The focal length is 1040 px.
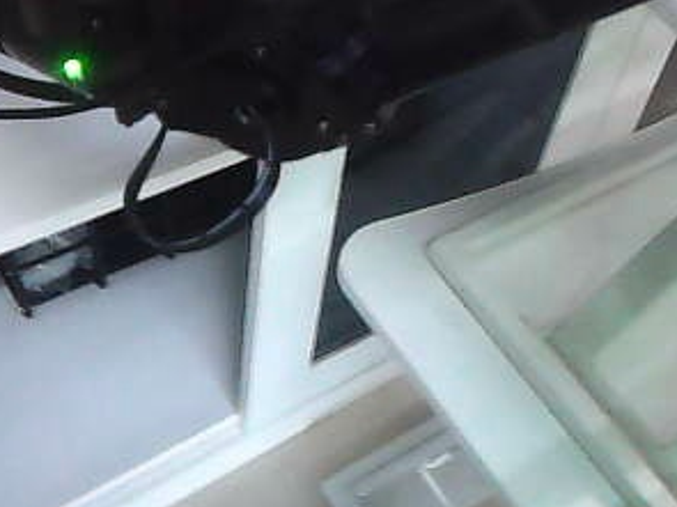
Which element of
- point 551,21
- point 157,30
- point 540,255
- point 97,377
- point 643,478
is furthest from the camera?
point 97,377

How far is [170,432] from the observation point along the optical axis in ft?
3.469

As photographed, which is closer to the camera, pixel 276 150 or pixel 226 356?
pixel 276 150

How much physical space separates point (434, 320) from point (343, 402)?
399mm

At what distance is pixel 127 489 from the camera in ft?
3.418

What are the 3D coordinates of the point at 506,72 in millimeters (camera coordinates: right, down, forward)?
(139, -151, 850)

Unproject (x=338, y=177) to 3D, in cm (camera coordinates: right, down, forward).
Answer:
(0.0, -6.0, 82.0)

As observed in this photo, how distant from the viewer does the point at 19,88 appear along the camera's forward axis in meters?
0.414

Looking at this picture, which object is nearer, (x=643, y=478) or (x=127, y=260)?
(x=643, y=478)

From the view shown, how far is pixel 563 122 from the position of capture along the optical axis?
0.969 meters

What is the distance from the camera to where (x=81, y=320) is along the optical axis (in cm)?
112.4

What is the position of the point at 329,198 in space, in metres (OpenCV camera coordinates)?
(-0.007, -0.044, 0.836)

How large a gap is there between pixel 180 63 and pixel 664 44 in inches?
27.65

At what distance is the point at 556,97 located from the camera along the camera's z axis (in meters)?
0.931

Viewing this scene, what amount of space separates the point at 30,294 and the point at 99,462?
0.634 ft

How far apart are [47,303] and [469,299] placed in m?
0.520

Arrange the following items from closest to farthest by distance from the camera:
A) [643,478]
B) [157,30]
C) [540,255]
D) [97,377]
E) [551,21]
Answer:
[551,21], [157,30], [643,478], [540,255], [97,377]

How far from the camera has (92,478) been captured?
102.7cm

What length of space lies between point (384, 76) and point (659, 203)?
604mm

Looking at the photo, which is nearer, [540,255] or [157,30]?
[157,30]

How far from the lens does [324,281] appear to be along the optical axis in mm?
934

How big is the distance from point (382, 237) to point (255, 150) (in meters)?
0.459

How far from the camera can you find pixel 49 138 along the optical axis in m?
0.737
